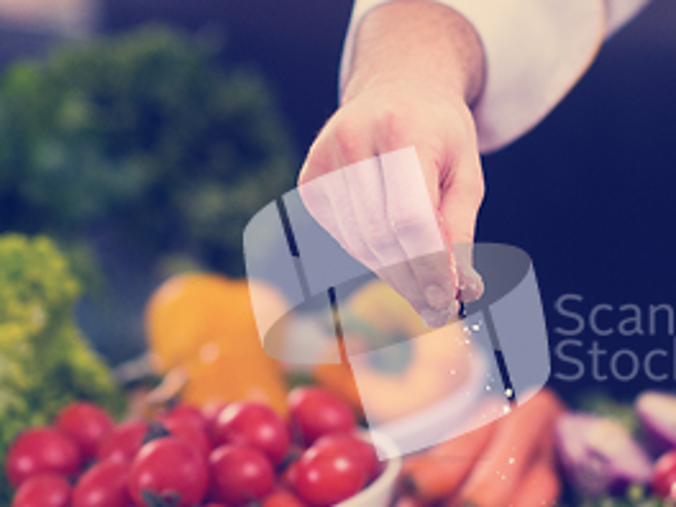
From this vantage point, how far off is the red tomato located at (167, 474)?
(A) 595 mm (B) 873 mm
(B)

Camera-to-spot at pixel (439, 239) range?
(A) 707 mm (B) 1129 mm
(A)

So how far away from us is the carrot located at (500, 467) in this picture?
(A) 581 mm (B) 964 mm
(B)

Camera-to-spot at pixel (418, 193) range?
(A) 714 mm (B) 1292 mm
(A)

